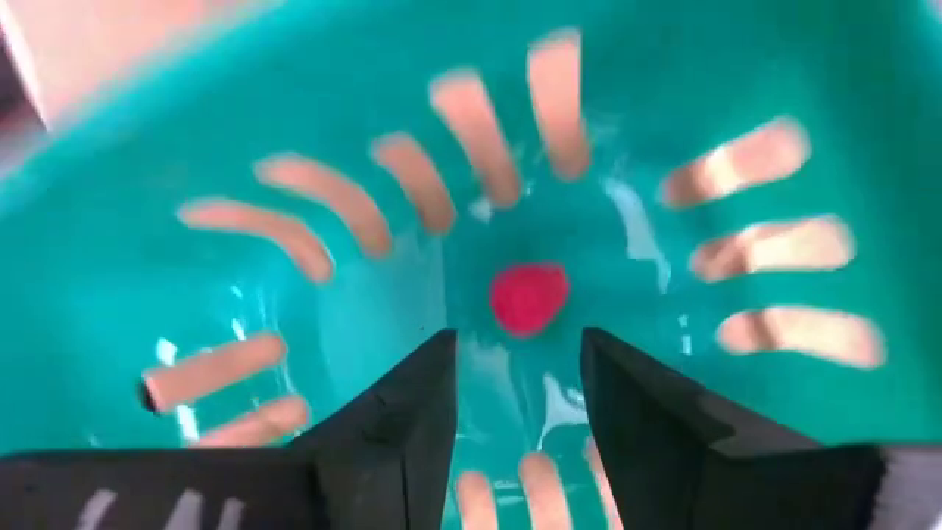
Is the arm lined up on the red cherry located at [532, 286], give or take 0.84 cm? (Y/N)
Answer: N.
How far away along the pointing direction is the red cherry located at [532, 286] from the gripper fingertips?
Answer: 72 mm.
